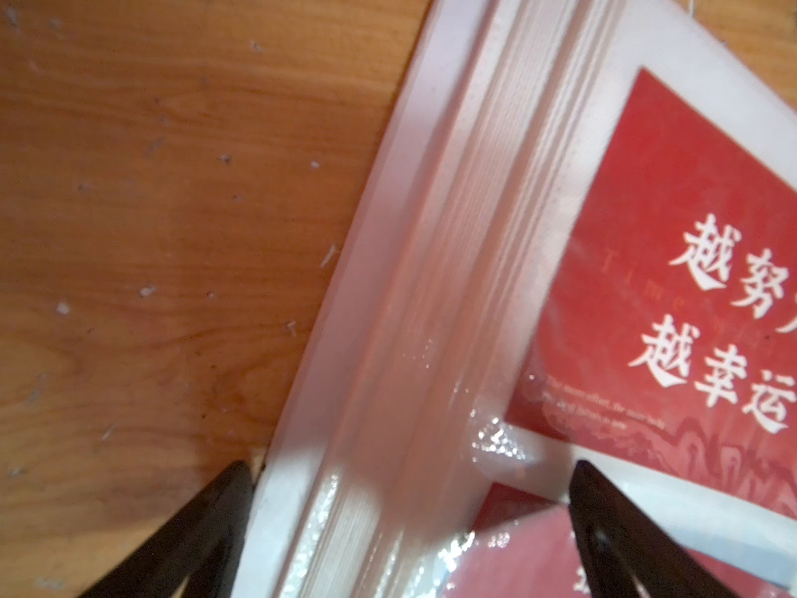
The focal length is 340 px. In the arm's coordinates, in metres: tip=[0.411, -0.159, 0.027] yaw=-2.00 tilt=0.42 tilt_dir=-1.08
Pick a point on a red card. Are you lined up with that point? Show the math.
Red card: at (703, 366)
Where the gripper would land: (401, 467)
Gap right in the image ≈ 0.093 m
Gap up in the image ≈ 0.026 m
Image right, in the arm's axes = (cos(yaw), sin(yaw)) = (cos(-2.00), sin(-2.00)) = (-0.416, -0.909)
Image up, in the arm's axes = (-sin(yaw), cos(yaw)) = (0.909, -0.416)
Move = gap right * image right + gap up * image up = 0.093 * (-0.416, -0.909) + 0.026 * (0.909, -0.416) = (-0.015, -0.095) m
Target = tip + move = (0.411, -0.159) + (-0.015, -0.095) = (0.396, -0.254) m
Distance to move = sqrt((-0.015)^2 + (-0.095)^2) = 0.096 m
Lined up (within 0.02 m)? 0.096 >= 0.02, so no
